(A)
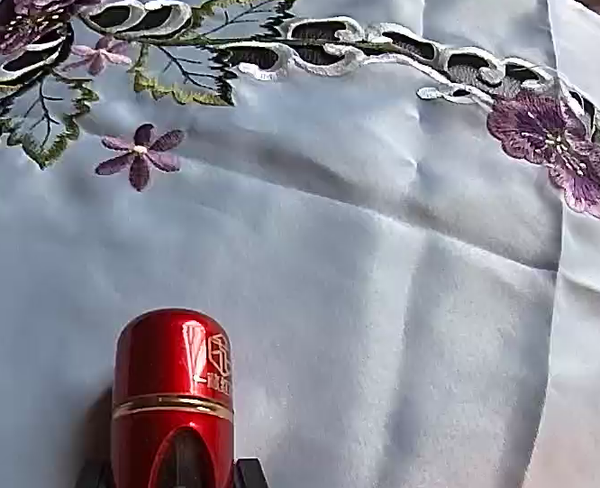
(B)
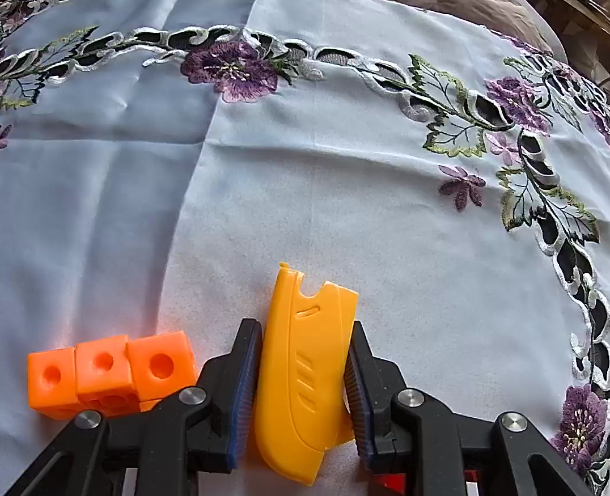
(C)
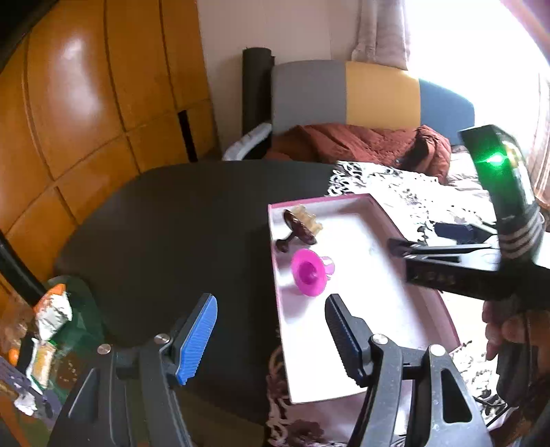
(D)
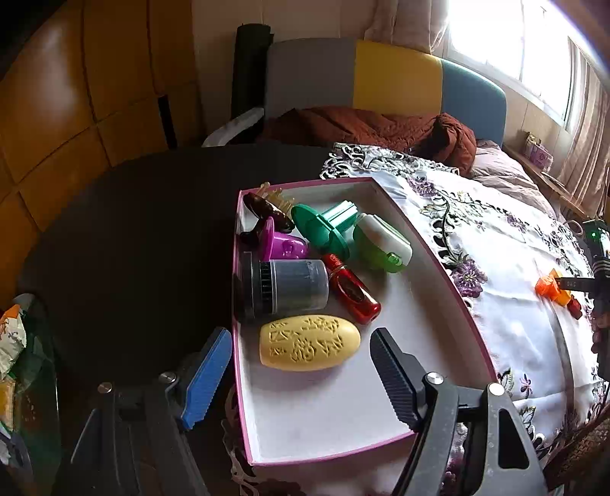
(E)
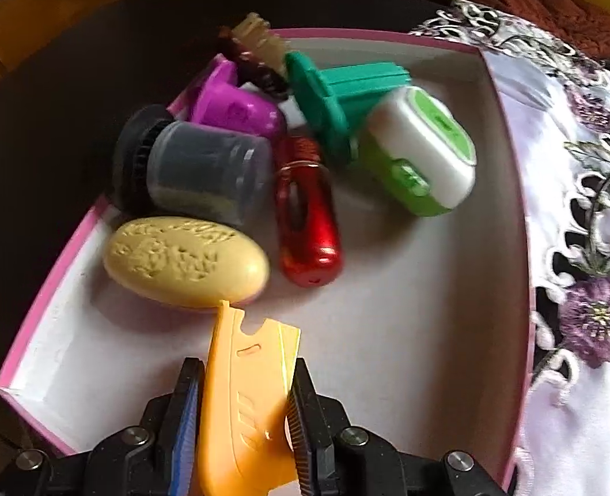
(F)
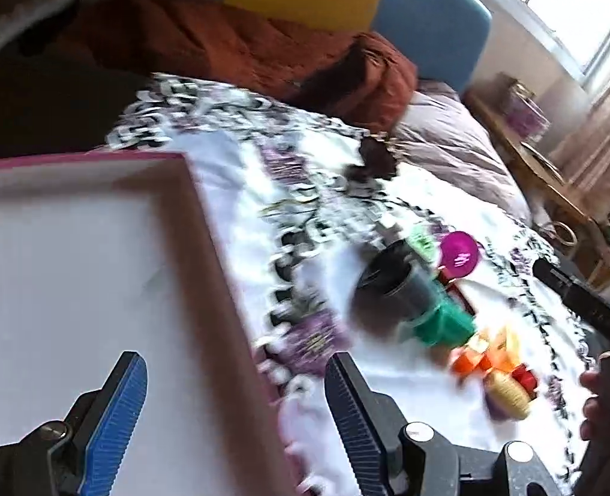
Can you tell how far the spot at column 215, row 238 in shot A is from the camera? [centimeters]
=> Roughly 15.3 centimetres.
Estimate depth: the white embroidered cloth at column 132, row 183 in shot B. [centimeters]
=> 13.9 centimetres from the camera.
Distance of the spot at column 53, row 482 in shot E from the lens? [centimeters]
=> 5.0 centimetres.
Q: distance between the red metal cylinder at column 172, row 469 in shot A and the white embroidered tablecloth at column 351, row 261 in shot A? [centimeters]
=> Straight line: 7.9 centimetres.
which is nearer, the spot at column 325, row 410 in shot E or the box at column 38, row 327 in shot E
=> The spot at column 325, row 410 in shot E is closer to the camera.
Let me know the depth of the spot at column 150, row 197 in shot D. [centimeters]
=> Depth: 35.6 centimetres.
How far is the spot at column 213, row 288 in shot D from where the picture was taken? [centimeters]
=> The spot at column 213, row 288 in shot D sits about 22.6 centimetres away.
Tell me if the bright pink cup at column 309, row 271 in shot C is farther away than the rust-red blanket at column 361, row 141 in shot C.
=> No
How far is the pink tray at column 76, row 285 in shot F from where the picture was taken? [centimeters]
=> 21.2 centimetres from the camera.
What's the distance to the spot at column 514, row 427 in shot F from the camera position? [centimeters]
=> The depth is 32.5 centimetres.
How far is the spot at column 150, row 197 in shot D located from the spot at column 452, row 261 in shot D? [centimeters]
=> Looks like 49.2 centimetres.
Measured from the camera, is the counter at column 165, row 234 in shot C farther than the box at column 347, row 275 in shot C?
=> Yes
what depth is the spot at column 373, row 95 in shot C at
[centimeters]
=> Looks like 73.3 centimetres.
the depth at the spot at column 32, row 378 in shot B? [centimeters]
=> Roughly 8.4 centimetres from the viewpoint.
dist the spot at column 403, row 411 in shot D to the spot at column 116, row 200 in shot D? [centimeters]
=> Approximately 55.3 centimetres.
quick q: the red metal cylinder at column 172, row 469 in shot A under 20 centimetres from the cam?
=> Yes
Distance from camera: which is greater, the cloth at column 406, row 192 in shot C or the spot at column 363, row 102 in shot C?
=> The spot at column 363, row 102 in shot C is further.
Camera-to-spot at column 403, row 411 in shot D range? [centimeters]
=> It's roughly 6.7 centimetres from the lens.
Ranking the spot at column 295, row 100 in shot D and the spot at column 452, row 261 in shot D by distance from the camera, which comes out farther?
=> The spot at column 295, row 100 in shot D is further away.
